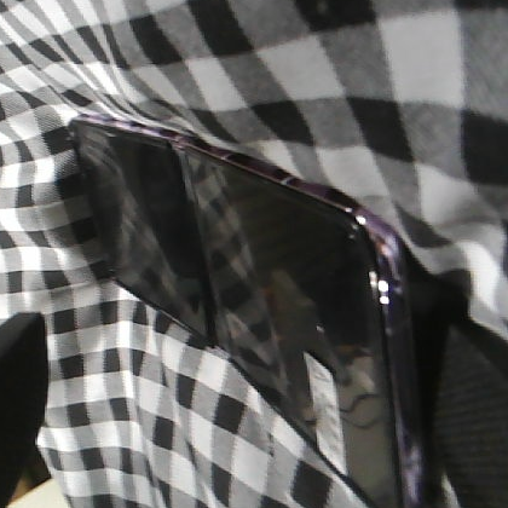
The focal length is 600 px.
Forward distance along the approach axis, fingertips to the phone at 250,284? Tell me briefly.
0.038 m in the pointing direction.
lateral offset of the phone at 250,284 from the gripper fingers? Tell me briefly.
Something like 0.003 m to the right.
